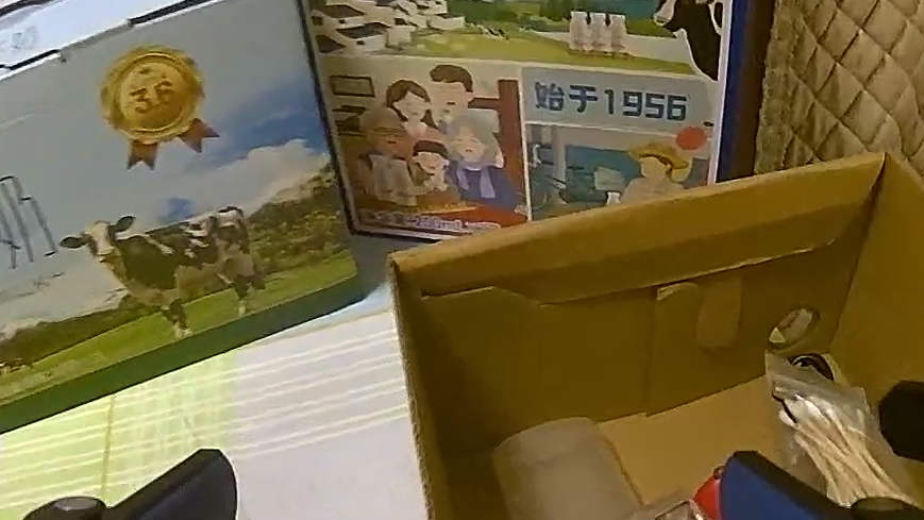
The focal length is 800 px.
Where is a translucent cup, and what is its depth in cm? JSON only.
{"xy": [561, 480], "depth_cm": 32.2}
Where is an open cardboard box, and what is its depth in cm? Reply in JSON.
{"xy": [535, 294], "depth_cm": 30.2}
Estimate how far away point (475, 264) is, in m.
0.287
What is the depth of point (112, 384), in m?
0.404
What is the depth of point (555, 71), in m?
0.373
